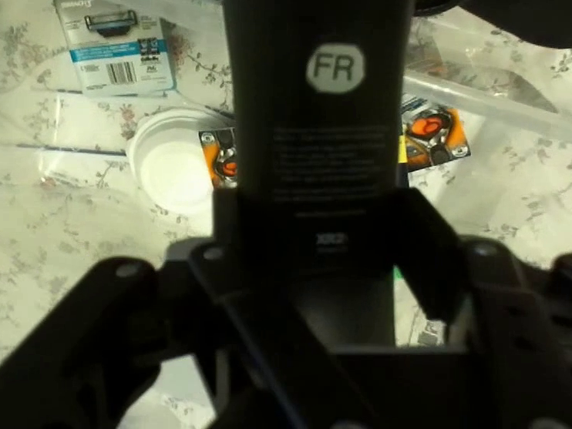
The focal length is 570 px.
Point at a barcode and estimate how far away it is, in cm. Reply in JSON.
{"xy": [118, 69], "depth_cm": 57.8}
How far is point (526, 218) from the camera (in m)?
0.582
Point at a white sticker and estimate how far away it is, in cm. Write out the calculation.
Location: (334, 68)
Edges: (307, 68), (364, 68)
Apparent span = 364 - 307 = 57 px
Actual span ~ 1.4 cm
Depth = focal length * actual span / apparent span = 570 * 1.4 / 57 = 14.0 cm
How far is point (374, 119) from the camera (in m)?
0.139
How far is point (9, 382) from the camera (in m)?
0.087
